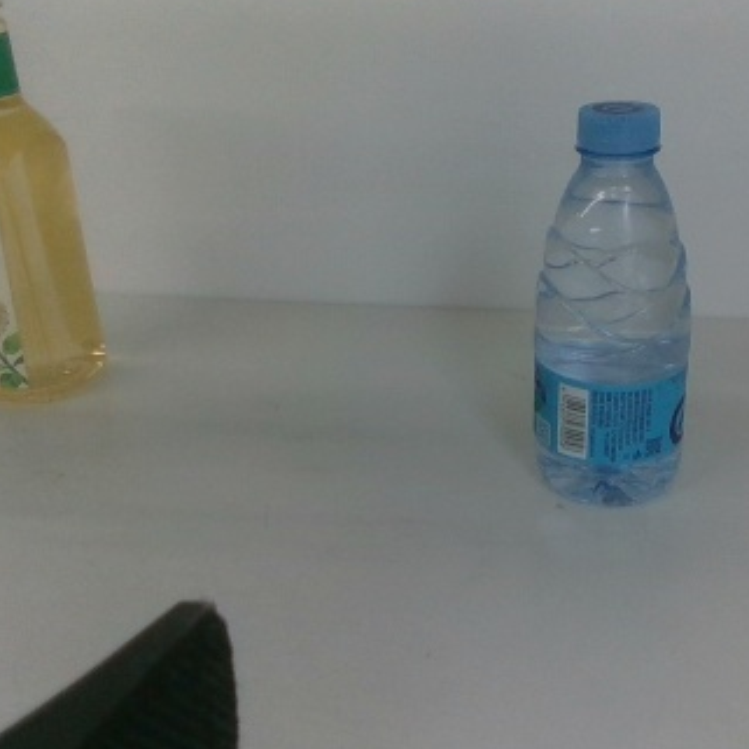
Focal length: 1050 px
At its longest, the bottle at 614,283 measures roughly 16.3 cm.
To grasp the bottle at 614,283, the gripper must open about 6.1 cm.
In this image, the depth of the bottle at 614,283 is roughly 40.7 cm.
